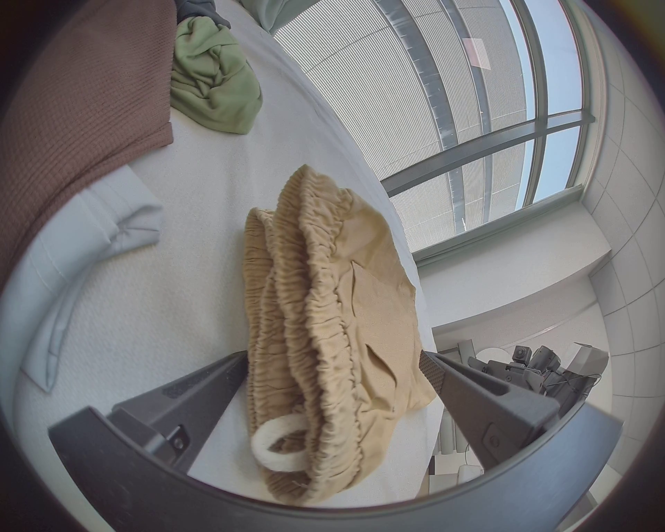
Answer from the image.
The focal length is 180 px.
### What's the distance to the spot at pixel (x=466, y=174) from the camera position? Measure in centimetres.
119.6 centimetres

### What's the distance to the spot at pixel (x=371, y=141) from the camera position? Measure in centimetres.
107.7 centimetres

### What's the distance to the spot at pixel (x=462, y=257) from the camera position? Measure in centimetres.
175.5 centimetres

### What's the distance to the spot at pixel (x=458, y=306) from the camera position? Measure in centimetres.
165.6 centimetres

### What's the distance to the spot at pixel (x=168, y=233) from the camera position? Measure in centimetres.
6.3 centimetres

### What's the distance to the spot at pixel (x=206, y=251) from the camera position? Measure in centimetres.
7.9 centimetres

